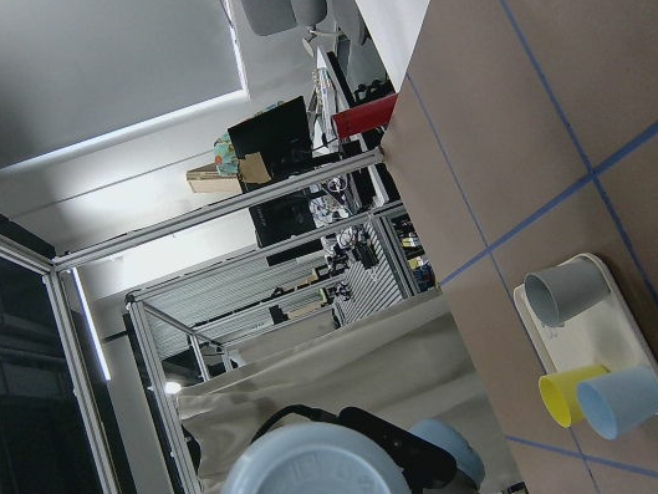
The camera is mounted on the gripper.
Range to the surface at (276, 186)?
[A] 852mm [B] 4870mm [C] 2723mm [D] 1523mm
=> D
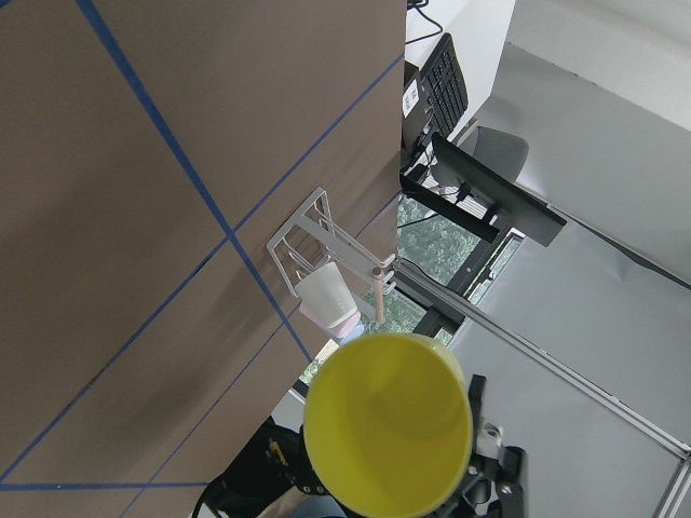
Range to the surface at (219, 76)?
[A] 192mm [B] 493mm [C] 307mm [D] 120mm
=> B
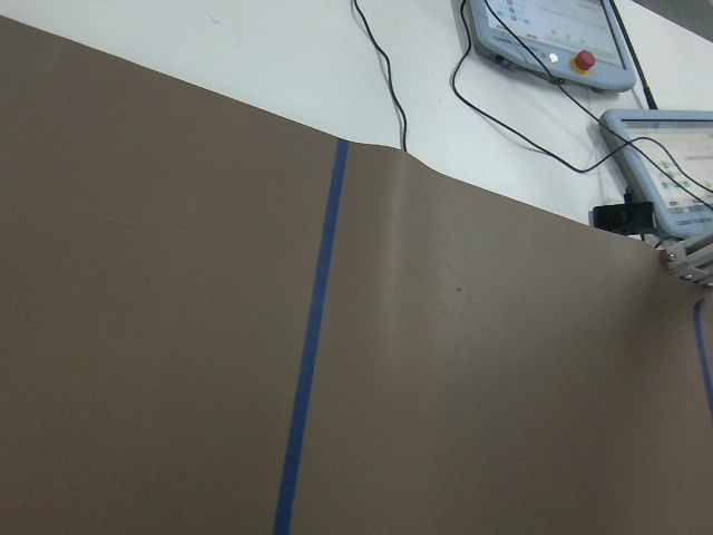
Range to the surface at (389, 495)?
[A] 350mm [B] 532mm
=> A
